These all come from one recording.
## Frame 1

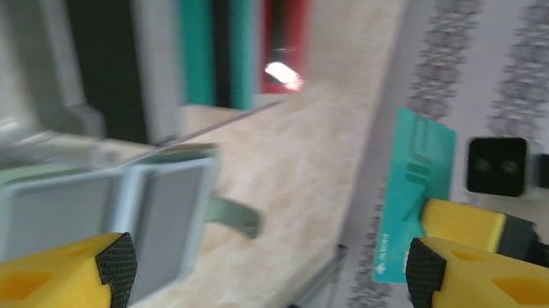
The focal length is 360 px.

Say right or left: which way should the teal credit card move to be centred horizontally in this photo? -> left
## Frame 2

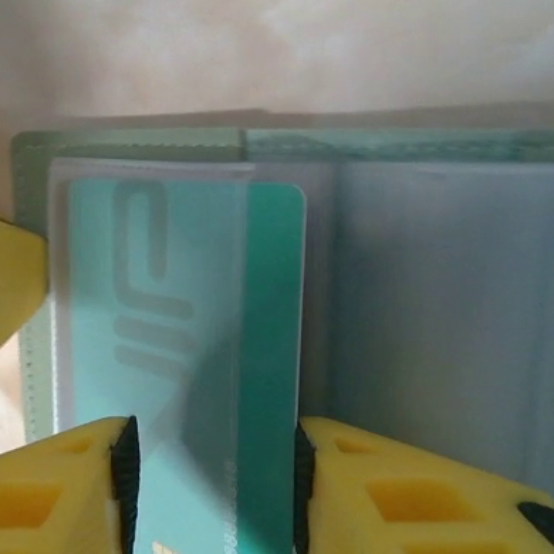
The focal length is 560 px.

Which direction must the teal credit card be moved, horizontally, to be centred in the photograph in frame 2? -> right
